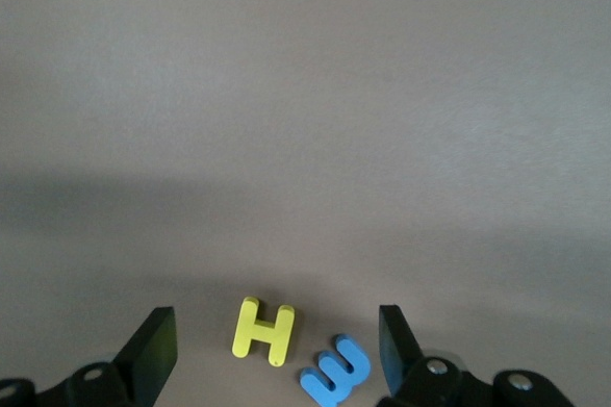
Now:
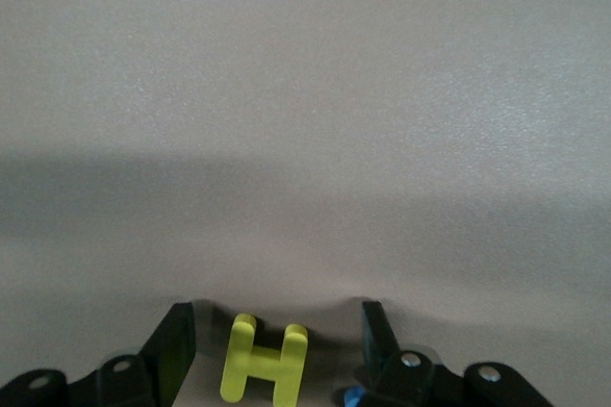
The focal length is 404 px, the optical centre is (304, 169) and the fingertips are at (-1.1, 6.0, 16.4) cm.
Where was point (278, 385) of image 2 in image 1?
[273, 346]
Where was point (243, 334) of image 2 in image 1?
[249, 310]
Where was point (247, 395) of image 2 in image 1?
[250, 352]
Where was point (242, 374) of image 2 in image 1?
[247, 337]
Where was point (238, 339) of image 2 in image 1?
[246, 313]
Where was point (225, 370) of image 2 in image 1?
[236, 333]
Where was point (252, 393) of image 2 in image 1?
[254, 351]
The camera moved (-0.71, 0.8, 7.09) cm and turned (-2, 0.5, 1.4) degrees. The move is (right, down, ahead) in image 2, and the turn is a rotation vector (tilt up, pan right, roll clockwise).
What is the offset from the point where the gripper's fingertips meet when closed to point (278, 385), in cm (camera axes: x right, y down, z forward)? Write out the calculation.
In image 1: (273, 346)
Lens distortion: small
Corrected for the turn = (273, 346) rotated by (2, -0.5, -1.4) degrees = (274, 330)
Parallax in y = 330 - 385 = -55 px
Pixels from centre = 330 - 169 = 161 px
Depth = (focal length * move down - pixels from centre * move ahead) / parallax = (404 * 0.8 - 161 * 7.09) / (-55) = (323.2 - 1141.49) / (-55) = -818.29 / (-55) = 14.9 cm
Right of the camera = (x - centre x) * depth / focal length = (278 - 304) * 14.9 / 404 = -1.0 cm
Down from the camera = (y - centre y) * depth / focal length = (385 - 169) * 14.9 / 404 = 8.0 cm
From the fingertips = (right, down, depth) - fingertips = (-1.0, 8.0, 14.9) - (-1.1, 6.0, 16.4) = (0.1, 2.0, -1.5) cm
If I closed now, would that point be between the fingertips? no
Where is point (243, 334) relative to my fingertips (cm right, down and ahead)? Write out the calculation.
In image 1: (249, 310)
Lens distortion: small
Corrected for the turn = (249, 310) rotated by (2, -0.5, -1.4) degrees = (249, 296)
Parallax in y = 296 - 334 = -38 px
Pixels from centre = 296 - 169 = 127 px
Depth = (focal length * move down - pixels from centre * move ahead) / parallax = (404 * 0.8 - 127 * 7.09) / (-38) = (323.2 - 900.43) / (-38) = -577.23 / (-38) = 15.2 cm
Right of the camera = (x - centre x) * depth / focal length = (243 - 304) * 15.2 / 404 = -2.3 cm
Down from the camera = (y - centre y) * depth / focal length = (334 - 169) * 15.2 / 404 = 6.2 cm
From the fingertips = (right, down, depth) - fingertips = (-2.3, 6.2, 15.2) - (-1.1, 6.0, 16.4) = (-1.2, 0.2, -1.2) cm
If I closed now, would that point be between the fingertips? yes
